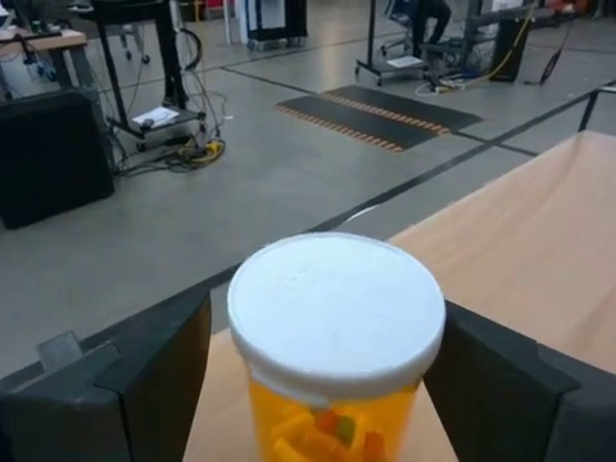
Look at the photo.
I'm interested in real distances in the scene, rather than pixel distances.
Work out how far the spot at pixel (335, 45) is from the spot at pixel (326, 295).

The distance from the spot at pixel (335, 45) to the spot at pixel (326, 295) is 18.9 ft.

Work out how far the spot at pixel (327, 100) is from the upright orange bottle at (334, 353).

The distance from the spot at pixel (327, 100) to the upright orange bottle at (334, 353) is 12.3 ft.

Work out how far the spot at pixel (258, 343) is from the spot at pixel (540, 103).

The distance from the spot at pixel (258, 343) to the spot at pixel (540, 103) is 13.0 ft.

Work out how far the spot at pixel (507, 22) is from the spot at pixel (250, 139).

The distance from the spot at pixel (507, 22) to the spot at pixel (250, 139) is 8.8 ft.

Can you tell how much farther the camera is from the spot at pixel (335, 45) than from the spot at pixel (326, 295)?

The depth offset of the spot at pixel (335, 45) relative to the spot at pixel (326, 295) is 17.2 ft.

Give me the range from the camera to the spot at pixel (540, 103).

In this image, the depth of the spot at pixel (540, 103) is roughly 11.3 ft.

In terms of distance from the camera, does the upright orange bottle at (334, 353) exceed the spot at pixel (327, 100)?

nope

